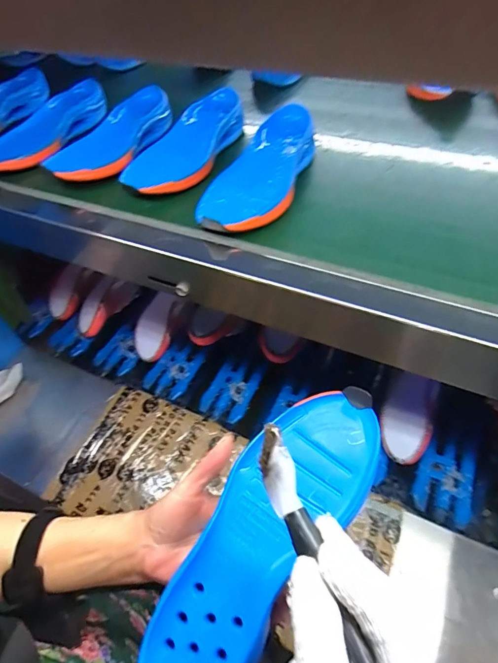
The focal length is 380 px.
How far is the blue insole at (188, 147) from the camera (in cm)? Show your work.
Edge pixels: (138, 192), (238, 96)
Physical span: about 20.0 cm
Span in the image = sqrt((238 - 138)^2 + (192 - 96)^2) = 139 px
Distance from the camera = focal length * physical span / span in the image = 380 * 20.0 / 139 = 54.7 cm
